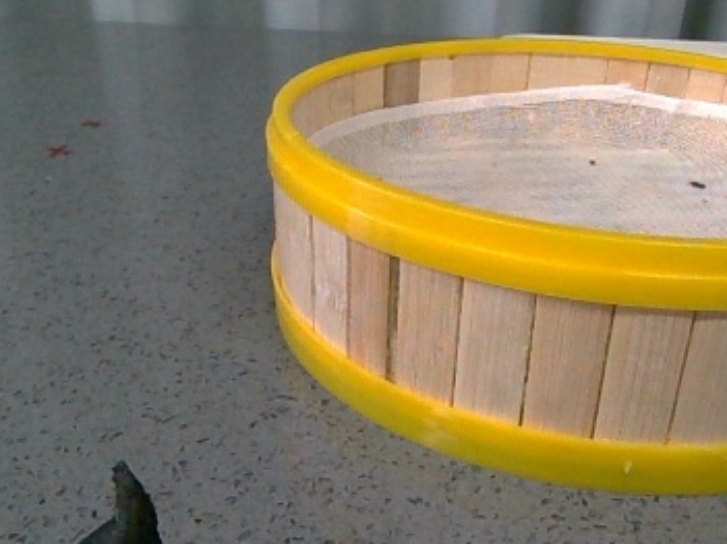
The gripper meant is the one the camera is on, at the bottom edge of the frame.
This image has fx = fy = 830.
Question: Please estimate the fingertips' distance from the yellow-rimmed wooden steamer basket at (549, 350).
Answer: 9.2 centimeters

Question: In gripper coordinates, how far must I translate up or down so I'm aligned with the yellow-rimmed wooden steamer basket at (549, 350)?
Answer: 2.3 centimeters down

